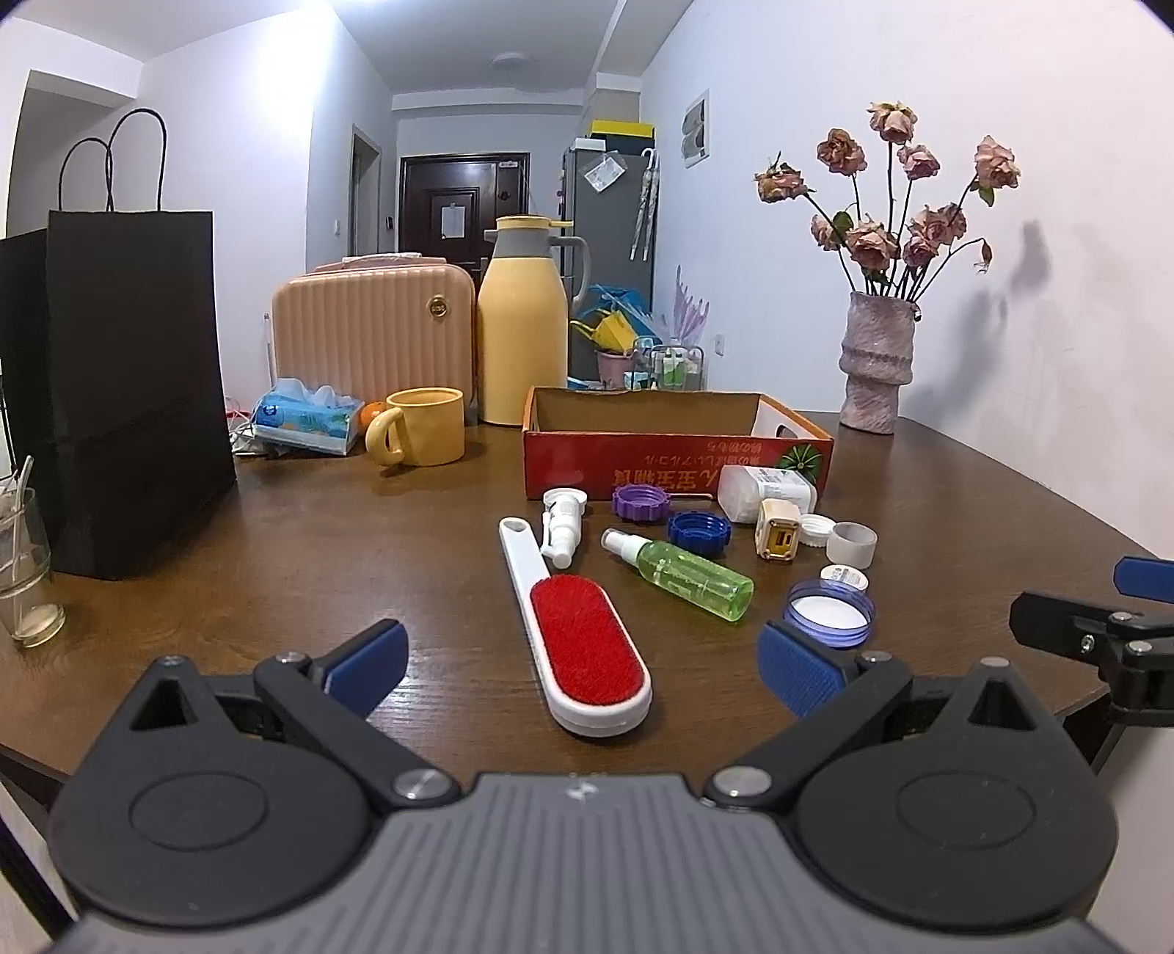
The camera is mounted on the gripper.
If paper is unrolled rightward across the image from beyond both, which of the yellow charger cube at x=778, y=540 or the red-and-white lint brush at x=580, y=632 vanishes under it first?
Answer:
The red-and-white lint brush
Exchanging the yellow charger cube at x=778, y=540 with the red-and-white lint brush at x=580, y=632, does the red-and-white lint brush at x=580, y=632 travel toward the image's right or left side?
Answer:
Right
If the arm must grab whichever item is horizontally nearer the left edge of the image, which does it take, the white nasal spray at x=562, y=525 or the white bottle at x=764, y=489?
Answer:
The white nasal spray
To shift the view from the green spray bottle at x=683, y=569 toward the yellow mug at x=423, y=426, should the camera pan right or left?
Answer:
Left
